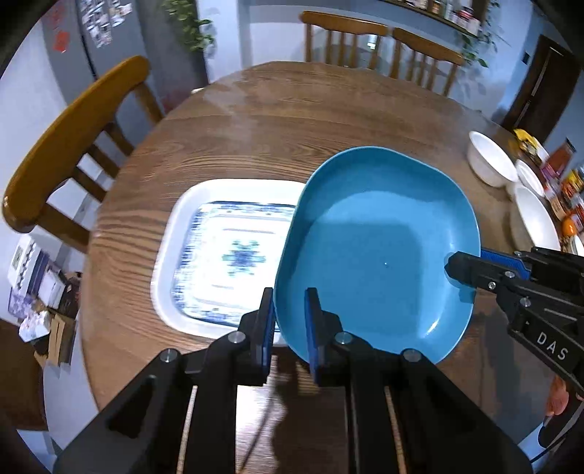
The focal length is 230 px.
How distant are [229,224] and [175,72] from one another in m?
1.18

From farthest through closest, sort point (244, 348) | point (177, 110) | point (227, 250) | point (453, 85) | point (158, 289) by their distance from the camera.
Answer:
point (453, 85) → point (177, 110) → point (227, 250) → point (158, 289) → point (244, 348)

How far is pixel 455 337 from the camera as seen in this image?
0.11m

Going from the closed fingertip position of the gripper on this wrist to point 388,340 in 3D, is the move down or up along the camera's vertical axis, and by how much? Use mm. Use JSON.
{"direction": "down", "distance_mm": 30}

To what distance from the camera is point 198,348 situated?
0.530 feet

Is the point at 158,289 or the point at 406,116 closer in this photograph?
the point at 158,289

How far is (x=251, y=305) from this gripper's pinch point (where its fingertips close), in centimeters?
6.0

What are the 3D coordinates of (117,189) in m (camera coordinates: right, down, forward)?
(-0.255, -0.071, 0.246)

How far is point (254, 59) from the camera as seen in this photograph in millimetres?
1078

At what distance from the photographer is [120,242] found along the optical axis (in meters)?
0.21

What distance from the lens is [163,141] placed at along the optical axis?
29.4 cm

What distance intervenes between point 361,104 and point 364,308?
0.39 meters

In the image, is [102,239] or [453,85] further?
[453,85]

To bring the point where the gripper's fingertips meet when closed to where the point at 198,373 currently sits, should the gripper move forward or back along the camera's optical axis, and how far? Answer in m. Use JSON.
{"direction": "back", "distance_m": 0.066}

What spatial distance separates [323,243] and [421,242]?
0.07 metres

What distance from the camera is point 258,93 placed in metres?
0.36

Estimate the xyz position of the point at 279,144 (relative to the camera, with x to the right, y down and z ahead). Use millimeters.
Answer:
(-18, -126, 282)

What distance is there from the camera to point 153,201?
0.23 m

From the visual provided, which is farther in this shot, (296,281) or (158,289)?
(158,289)

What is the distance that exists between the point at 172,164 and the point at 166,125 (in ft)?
0.42

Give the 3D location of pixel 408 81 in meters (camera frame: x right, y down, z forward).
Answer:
(0.646, -0.880, 0.896)

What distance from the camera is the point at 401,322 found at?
12.7cm

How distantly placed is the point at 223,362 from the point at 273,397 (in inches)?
4.64

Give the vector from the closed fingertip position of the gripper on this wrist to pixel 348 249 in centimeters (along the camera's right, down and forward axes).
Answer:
(3.4, -2.8, 0.6)

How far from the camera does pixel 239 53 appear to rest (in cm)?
91.9

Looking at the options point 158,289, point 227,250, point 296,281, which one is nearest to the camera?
point 296,281

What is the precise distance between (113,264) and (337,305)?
0.787 ft
